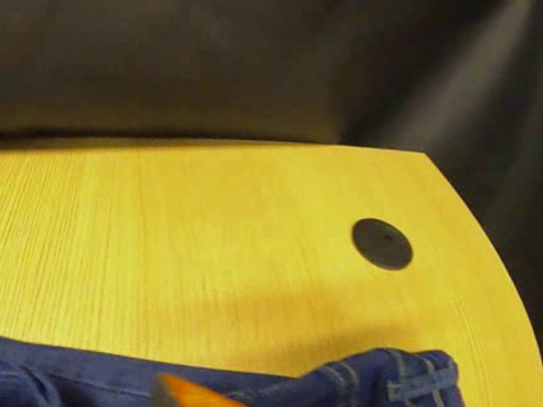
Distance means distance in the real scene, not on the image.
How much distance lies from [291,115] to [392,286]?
20.2 centimetres

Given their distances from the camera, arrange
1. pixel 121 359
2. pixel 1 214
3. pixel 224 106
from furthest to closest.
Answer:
pixel 224 106 > pixel 1 214 > pixel 121 359

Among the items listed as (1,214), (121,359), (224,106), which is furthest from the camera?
(224,106)

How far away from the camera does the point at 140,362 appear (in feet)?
0.619

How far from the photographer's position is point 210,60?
12.89 inches

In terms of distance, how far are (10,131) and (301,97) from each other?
10.86 inches

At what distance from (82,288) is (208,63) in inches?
8.99

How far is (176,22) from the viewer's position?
293 millimetres

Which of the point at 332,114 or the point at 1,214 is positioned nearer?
the point at 1,214

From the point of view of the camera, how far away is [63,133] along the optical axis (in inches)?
13.29

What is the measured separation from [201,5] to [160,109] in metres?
0.111

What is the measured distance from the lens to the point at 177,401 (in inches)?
4.90

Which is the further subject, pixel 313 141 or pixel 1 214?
pixel 313 141

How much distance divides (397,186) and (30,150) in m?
0.362

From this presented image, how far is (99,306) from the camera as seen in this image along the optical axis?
216 millimetres

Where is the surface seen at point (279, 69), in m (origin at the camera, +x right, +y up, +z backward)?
(0.017, 0.132, -0.360)

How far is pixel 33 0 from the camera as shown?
0.778ft

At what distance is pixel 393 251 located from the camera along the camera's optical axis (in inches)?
13.07

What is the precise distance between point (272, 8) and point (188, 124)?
0.144 meters

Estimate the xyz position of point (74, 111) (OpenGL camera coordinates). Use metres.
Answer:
(-0.161, 0.092, -0.314)

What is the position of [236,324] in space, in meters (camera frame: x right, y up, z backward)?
(-0.017, -0.079, -0.235)

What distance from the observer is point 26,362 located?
16.2 centimetres
